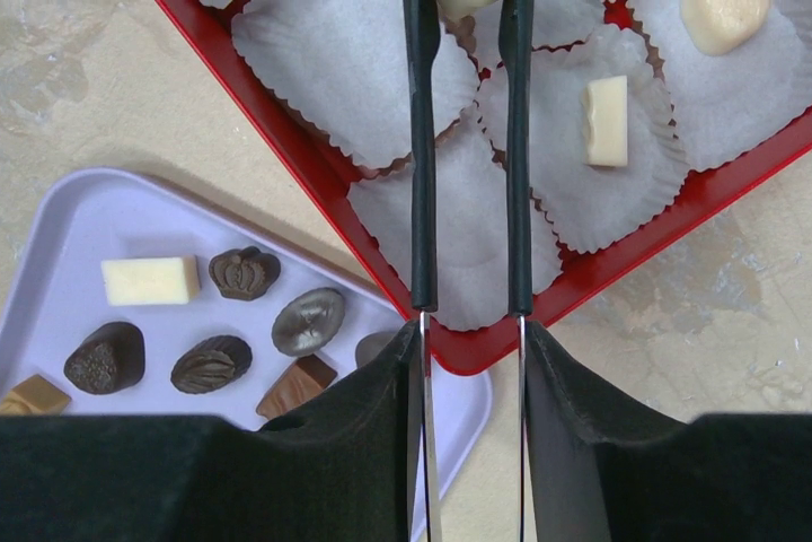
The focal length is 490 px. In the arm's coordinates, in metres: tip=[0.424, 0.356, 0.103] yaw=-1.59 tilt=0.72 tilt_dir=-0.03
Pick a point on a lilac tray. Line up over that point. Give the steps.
Lilac tray: at (113, 215)
Going straight down, the gripper lands at: (475, 281)
Error right in the image ≈ -0.166 m
Error up in the image ≈ 0.033 m
Image right, in the arm's axes = (cos(yaw), sin(yaw)) = (cos(-1.59), sin(-1.59)) = (-0.019, -1.000)
Image up, in the arm's axes = (-sin(yaw), cos(yaw)) = (1.000, -0.019)
Move = error right × image right + error up × image up = -0.166 × (-0.019, -1.000) + 0.033 × (1.000, -0.019) = (0.036, 0.165) m
Target = tip + move = (0.424, 0.356) + (0.036, 0.165) = (0.460, 0.521) m
Distance to move = √(0.036² + 0.165²) = 0.169 m
Lined up already (within 0.02 m)? 0.169 ≥ 0.02, so no
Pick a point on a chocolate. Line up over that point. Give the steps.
Chocolate: at (106, 361)
Going straight down, the gripper lands at: (475, 281)
Error right in the image ≈ -0.171 m
Error up in the image ≈ -0.034 m
Image right, in the arm's axes = (cos(yaw), sin(yaw)) = (cos(-1.59), sin(-1.59)) = (-0.019, -1.000)
Image up, in the arm's axes = (-sin(yaw), cos(yaw)) = (1.000, -0.019)
Move = error right × image right + error up × image up = -0.171 × (-0.019, -1.000) + (-0.034) × (1.000, -0.019) = (-0.031, 0.172) m
Target = tip + move = (0.424, 0.356) + (-0.031, 0.172) = (0.393, 0.528) m
Distance to move = √((-0.031)² + 0.172²) = 0.175 m
Lined up already (within 0.02 m)? 0.175 ≥ 0.02, so no
